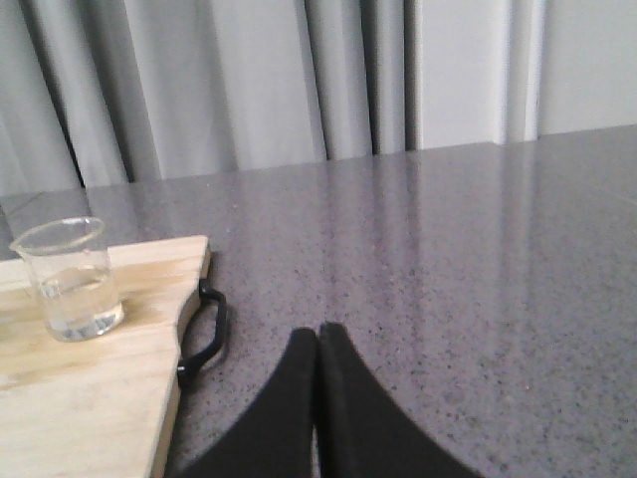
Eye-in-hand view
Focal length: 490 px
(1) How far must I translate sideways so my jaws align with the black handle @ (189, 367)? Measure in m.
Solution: Left: 0.071 m
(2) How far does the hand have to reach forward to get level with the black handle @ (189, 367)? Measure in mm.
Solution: Approx. 125 mm
